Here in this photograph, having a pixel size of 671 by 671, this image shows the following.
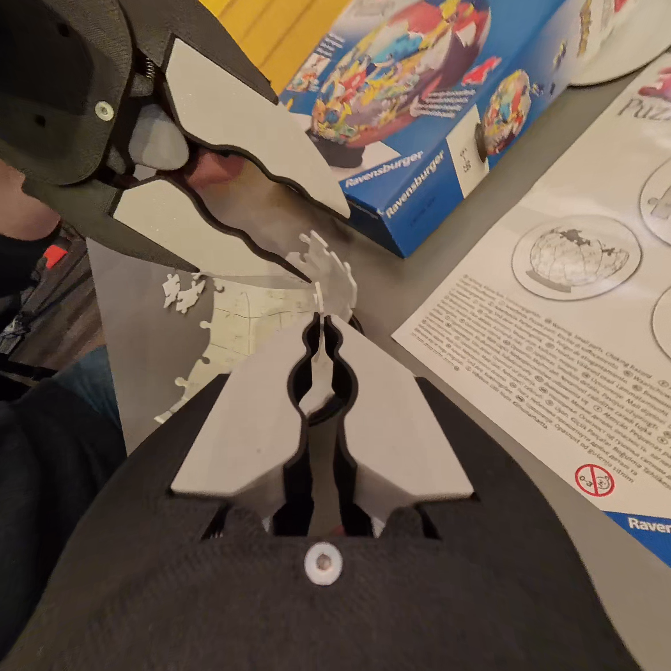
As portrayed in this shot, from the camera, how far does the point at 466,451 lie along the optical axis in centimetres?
7.3

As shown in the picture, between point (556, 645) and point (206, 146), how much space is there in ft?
0.567

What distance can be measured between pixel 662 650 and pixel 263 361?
0.161 meters

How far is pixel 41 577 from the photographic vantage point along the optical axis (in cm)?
19.1

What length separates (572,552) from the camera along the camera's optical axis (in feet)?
0.181

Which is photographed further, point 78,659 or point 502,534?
point 502,534

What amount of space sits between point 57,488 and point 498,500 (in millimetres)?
324

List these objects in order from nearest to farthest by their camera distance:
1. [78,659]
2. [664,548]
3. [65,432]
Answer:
[78,659], [664,548], [65,432]

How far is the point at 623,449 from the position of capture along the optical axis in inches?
5.02

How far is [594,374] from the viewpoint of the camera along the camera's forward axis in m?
0.141

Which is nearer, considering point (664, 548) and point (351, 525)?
point (664, 548)

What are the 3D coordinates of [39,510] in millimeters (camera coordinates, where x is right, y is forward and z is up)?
(-219, 217, -129)

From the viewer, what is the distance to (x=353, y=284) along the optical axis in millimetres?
171

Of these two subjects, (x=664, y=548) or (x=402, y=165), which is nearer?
(x=664, y=548)

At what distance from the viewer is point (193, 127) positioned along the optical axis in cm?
12.9

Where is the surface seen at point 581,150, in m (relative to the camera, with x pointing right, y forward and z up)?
(0.136, 0.185, 0.102)

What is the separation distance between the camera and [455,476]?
0.221 ft

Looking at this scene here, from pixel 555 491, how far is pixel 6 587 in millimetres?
307

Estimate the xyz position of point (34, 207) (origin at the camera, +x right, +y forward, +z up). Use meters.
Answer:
(-0.191, 0.194, 0.081)

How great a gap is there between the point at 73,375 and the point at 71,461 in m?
0.151

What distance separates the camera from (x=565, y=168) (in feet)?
0.606

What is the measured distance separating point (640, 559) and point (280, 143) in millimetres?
211

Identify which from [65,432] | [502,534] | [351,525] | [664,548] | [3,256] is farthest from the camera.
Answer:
[65,432]
